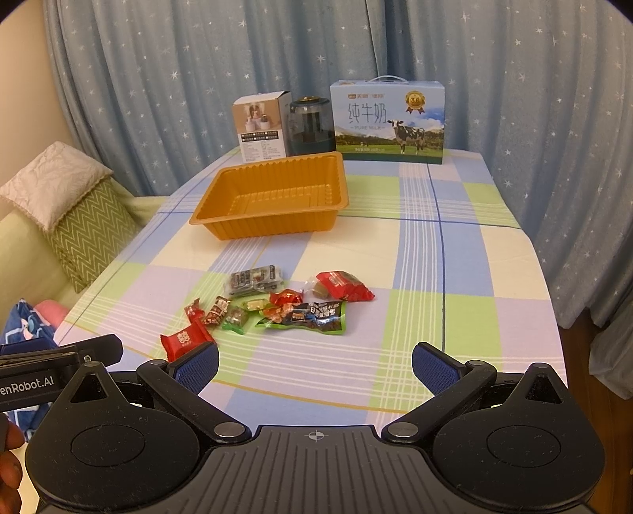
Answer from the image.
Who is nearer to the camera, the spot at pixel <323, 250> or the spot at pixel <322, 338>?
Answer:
spot at pixel <322, 338>
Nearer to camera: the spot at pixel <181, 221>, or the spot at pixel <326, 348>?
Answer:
spot at pixel <326, 348>
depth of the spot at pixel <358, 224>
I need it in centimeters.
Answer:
51.8
